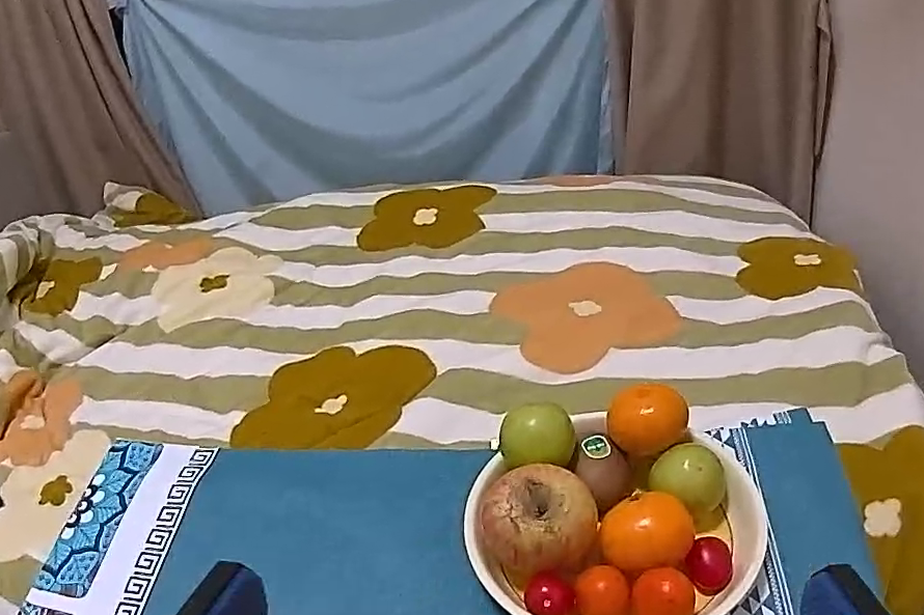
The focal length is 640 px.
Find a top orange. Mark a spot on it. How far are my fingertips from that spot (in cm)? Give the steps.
Where the fingertips would meet: pixel (535, 567), depth ~ 12.9 cm
Top orange: pixel (645, 415), depth ~ 43.3 cm
Ahead = object depth - fingertip depth = 43.3 - 12.9 = 30.4 cm
Right of the fingertips ~ 7.8 cm
Down from the fingertips ~ -2.0 cm
Straight-line distance = sqrt(ahead**2 + right**2 + down**2) = sqrt(30.4**2 + 7.8**2 + (-2.0)**2) = 31.4 cm
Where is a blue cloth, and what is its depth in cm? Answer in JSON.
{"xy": [461, 59], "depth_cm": 145.1}
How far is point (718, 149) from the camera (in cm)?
149.3
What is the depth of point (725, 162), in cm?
152.0
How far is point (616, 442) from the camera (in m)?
0.447
